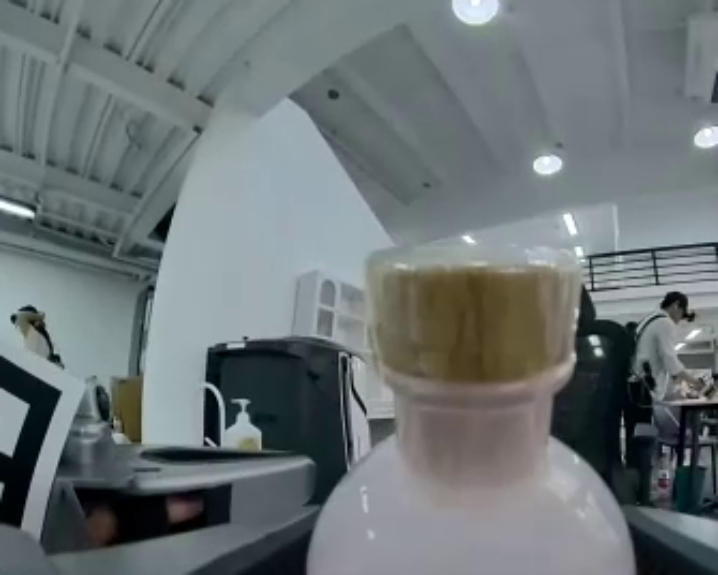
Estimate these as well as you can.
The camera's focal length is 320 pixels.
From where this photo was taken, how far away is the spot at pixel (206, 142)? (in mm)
1904 millimeters.
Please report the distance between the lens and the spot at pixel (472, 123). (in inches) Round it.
215 inches.
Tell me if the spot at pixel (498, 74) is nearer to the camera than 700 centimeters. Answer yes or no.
Yes.
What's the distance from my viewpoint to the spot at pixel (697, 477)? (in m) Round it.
1.00 meters.
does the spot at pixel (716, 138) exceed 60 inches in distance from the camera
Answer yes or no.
Yes.
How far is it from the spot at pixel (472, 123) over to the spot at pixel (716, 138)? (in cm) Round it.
426 centimeters.
